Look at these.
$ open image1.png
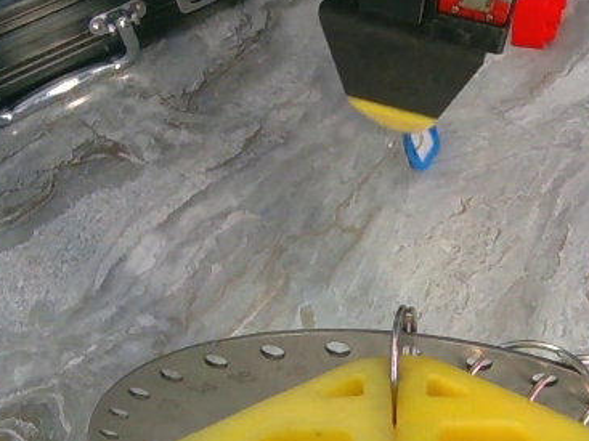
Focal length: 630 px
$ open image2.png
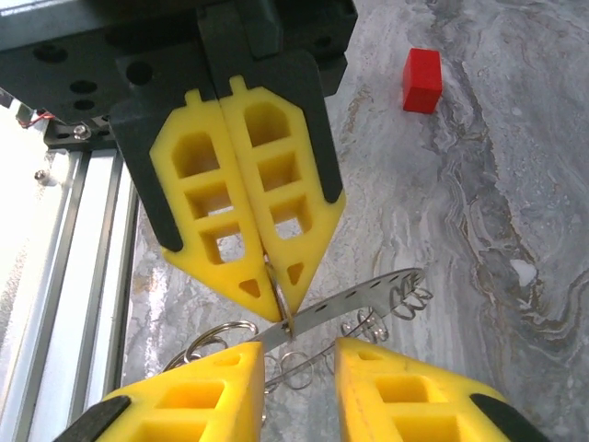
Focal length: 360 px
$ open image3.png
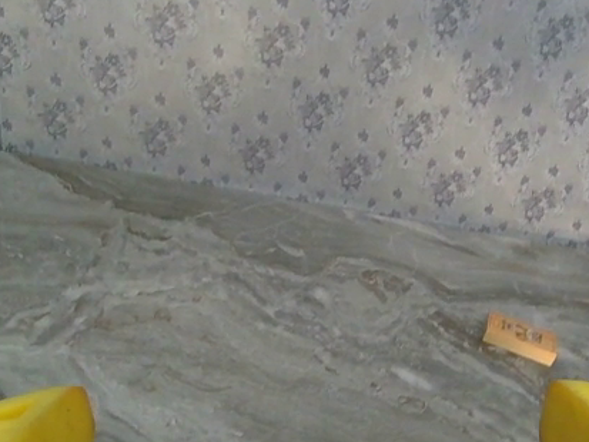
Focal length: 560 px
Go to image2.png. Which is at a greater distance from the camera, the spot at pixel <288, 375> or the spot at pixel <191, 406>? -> The spot at pixel <288, 375>.
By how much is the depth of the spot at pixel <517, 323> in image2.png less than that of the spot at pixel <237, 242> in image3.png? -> 30.2 cm.
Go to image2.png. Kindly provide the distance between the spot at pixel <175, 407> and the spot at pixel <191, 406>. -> Approximately 0.4 cm.
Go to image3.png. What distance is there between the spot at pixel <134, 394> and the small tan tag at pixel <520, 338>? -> Approximately 31.6 cm.
